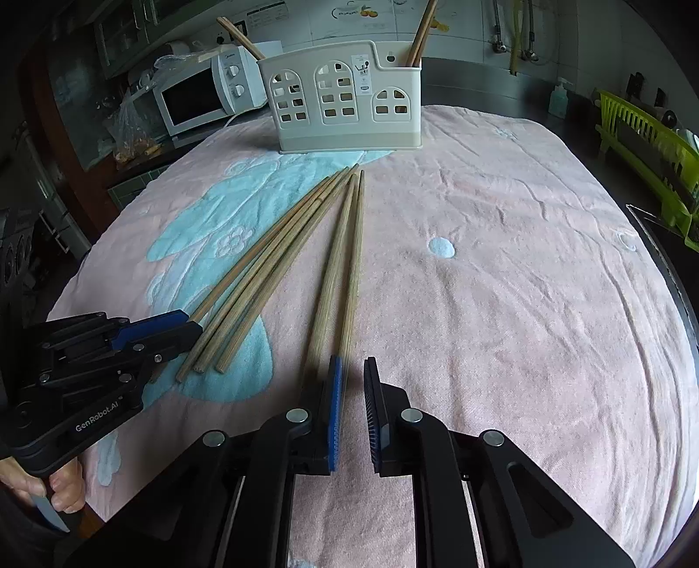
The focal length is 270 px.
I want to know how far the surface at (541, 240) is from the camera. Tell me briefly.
Measured from the camera, the surface at (541, 240) is 174 millimetres away.
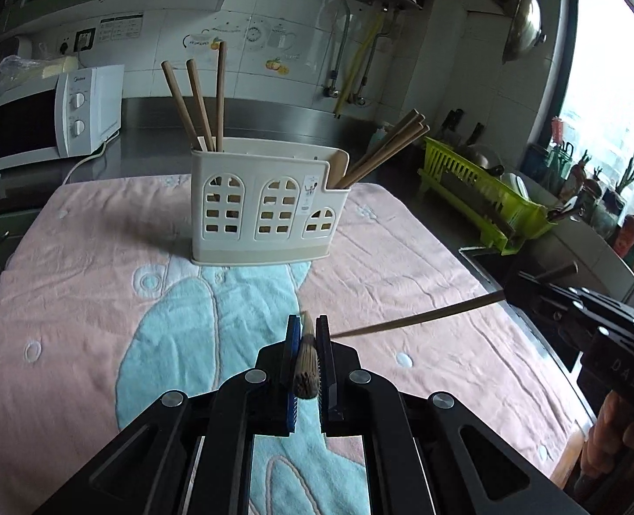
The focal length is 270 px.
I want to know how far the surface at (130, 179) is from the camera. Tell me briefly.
Measured from the camera, the surface at (130, 179) is 427 millimetres away.
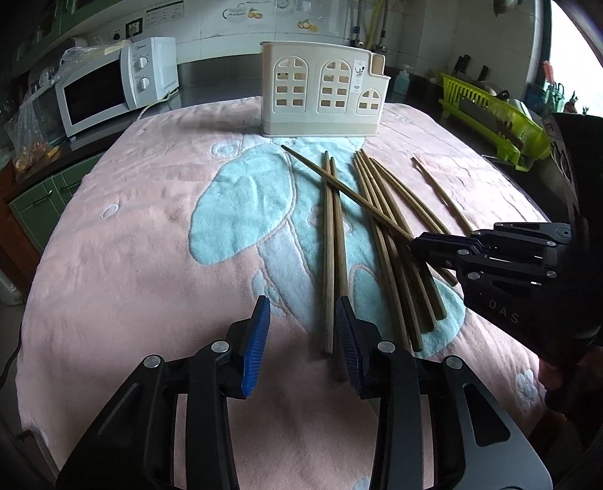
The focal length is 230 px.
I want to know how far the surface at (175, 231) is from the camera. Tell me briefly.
Measured from the camera, the surface at (175, 231) is 176 millimetres away.
